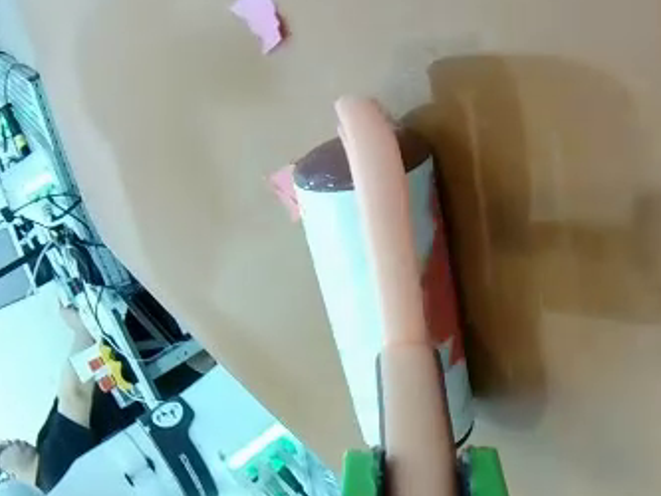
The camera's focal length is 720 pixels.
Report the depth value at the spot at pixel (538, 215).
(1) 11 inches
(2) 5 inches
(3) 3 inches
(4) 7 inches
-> 4
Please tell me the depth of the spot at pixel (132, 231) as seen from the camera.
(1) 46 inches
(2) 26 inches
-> 2
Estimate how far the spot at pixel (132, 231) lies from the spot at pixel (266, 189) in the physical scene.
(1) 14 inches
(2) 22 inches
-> 1
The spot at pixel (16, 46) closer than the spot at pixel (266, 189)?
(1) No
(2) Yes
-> 1
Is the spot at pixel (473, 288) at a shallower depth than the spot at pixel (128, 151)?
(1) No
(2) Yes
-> 2
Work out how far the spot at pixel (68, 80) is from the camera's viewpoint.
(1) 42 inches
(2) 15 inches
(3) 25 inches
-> 3
